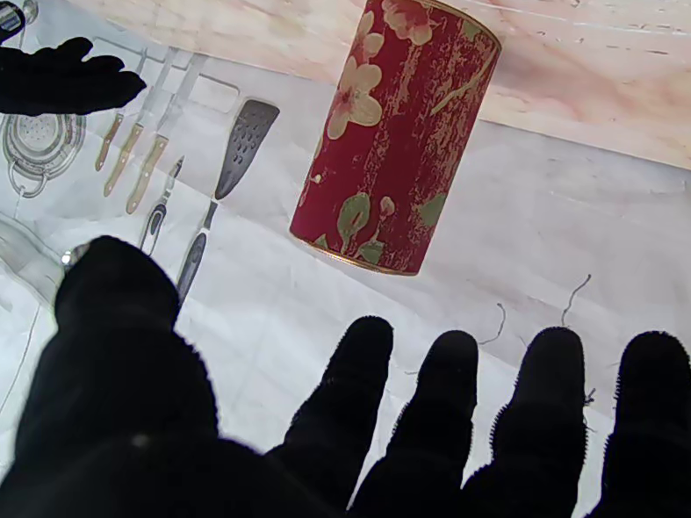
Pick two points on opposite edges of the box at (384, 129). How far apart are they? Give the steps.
Actual span ≈ 9.5 cm
Edge pixels: (328, 110), (462, 156)
Apparent span = √((462 − 328)² + (156 − 110)²) = 142 px
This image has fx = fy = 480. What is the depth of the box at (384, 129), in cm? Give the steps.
Depth = focal length × actual span ÷ apparent span = 480 × 9.5 ÷ 142 = 32.1 cm
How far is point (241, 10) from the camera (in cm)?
46.9
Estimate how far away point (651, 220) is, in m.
0.488
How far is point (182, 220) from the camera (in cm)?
78.4
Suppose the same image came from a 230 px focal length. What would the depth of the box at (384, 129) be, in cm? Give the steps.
Depth = focal length × actual span ÷ apparent span = 230 × 9.5 ÷ 142 = 15.4 cm
